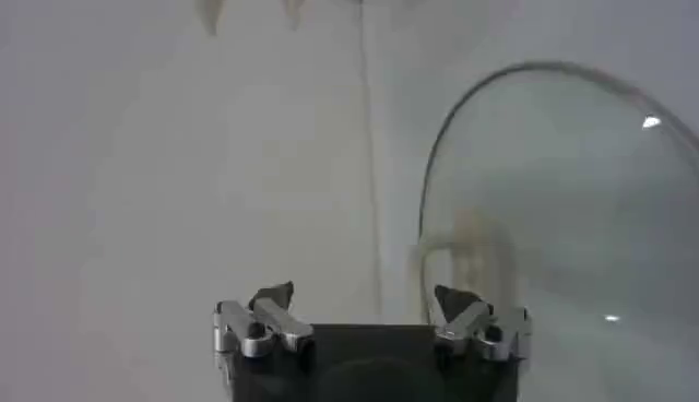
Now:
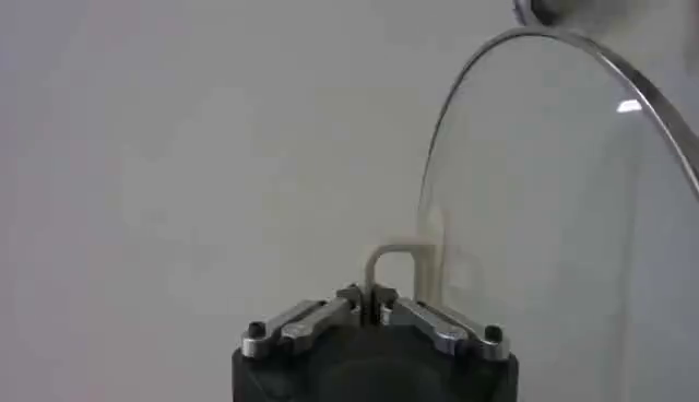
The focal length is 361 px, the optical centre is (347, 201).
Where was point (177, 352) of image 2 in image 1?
out of view
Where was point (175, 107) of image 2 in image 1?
out of view
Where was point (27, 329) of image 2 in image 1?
out of view
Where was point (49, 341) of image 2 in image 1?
out of view
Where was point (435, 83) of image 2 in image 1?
[167, 56]
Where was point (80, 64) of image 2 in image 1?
out of view
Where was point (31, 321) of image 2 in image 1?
out of view
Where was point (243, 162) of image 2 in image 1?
out of view
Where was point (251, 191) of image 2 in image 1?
out of view
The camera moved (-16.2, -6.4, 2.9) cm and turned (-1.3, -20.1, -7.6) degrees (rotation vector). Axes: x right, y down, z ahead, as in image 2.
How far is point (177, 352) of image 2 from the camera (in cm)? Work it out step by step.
Same point in image 1: out of view, so can't triangulate
Depth ~ 61.9 cm
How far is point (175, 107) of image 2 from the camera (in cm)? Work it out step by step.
Same point in image 1: out of view, so can't triangulate
Depth ~ 58.2 cm
